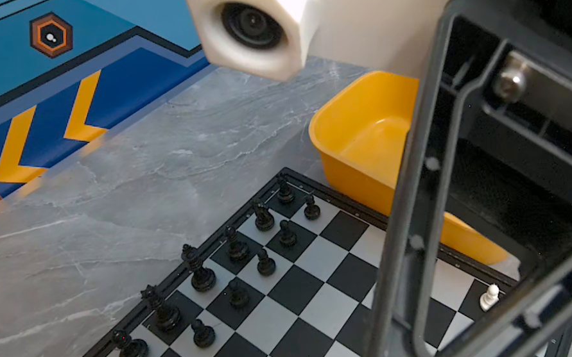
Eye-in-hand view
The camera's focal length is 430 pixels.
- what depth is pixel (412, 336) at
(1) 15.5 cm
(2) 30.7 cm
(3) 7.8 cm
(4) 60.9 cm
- 3
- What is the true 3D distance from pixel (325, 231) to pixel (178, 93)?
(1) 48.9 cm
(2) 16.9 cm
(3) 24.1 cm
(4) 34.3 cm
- 4
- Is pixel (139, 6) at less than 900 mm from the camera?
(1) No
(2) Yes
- 2
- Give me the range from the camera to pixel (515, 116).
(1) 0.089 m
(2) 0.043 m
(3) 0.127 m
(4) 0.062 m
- 1
